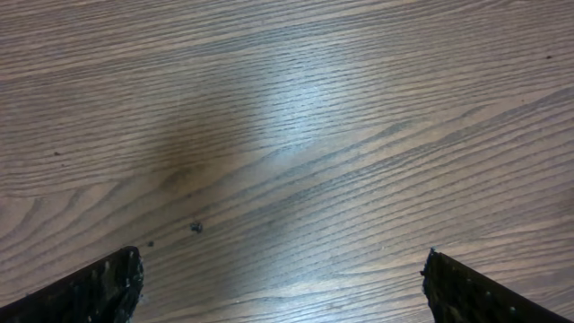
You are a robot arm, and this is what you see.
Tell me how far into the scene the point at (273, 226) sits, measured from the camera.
24.8 cm
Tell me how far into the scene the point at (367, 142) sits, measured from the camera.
24.8 cm
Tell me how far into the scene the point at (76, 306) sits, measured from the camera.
6.6 cm
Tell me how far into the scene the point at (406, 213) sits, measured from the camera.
25.9 cm
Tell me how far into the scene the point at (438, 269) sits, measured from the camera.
8.9 cm
